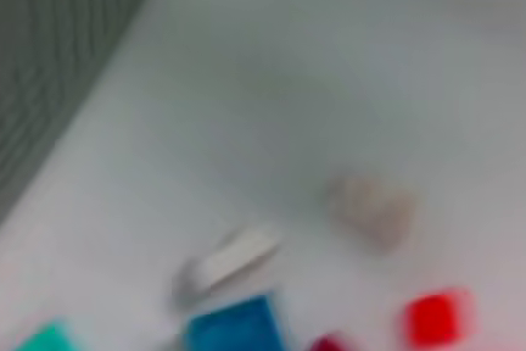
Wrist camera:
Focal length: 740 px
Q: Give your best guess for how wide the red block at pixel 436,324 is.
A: 24 millimetres
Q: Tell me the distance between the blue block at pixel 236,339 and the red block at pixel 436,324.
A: 72 millimetres
